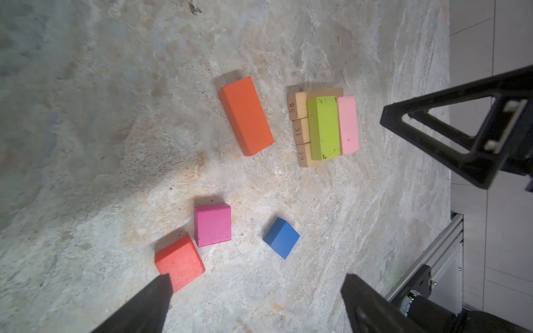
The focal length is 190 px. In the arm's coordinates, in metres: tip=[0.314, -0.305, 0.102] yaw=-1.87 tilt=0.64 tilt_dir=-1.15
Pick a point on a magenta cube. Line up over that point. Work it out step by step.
Magenta cube: at (211, 216)
Spot straight below the gripper: (212, 235)
Offset right in the image ≈ 0.000 m
Offset up in the image ≈ 0.016 m
Image right, in the arm's axes = (cos(yaw), sin(yaw)) = (cos(-1.87), sin(-1.87)) = (-0.295, -0.956)
Image up, in the arm's axes = (-sin(yaw), cos(yaw)) = (0.956, -0.295)
Move = offset right × image right + offset up × image up = 0.000 × (-0.295, -0.956) + 0.016 × (0.956, -0.295) = (0.015, -0.005) m
Goal = tip + move = (0.314, -0.305) + (0.015, -0.005) = (0.329, -0.310) m
Length of the move = √(0.015² + (-0.005)²) = 0.016 m
Lined up already (within 0.02 m)? 0.016 < 0.02, so yes
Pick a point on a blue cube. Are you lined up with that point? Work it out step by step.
Blue cube: at (282, 236)
Spot straight below the gripper: (212, 235)
Offset right in the image ≈ 0.074 m
Offset up in the image ≈ -0.014 m
Image right, in the arm's axes = (cos(yaw), sin(yaw)) = (cos(-1.87), sin(-1.87)) = (-0.295, -0.956)
Image up, in the arm's axes = (-sin(yaw), cos(yaw)) = (0.956, -0.295)
Move = offset right × image right + offset up × image up = 0.074 × (-0.295, -0.956) + (-0.014) × (0.956, -0.295) = (-0.035, -0.067) m
Goal = tip + move = (0.314, -0.305) + (-0.035, -0.067) = (0.279, -0.372) m
Length of the move = √((-0.035)² + (-0.067)²) = 0.076 m
Lined up (within 0.02 m)? 0.076 ≥ 0.02, so no
